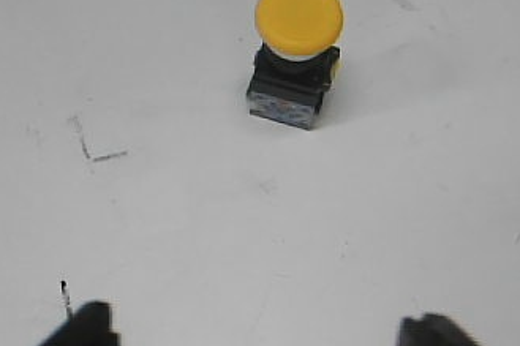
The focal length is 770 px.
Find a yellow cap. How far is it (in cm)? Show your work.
Pixel: (297, 15)
Edge pixels: (256, 17), (342, 17)
Apparent span = 342 - 256 = 86 px
True span ≈ 3.6 cm
Depth = focal length × true span / apparent span = 770 × 3.6 / 86 = 32.2 cm
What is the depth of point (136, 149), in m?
0.383
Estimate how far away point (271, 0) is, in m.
0.331
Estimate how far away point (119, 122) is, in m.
0.388
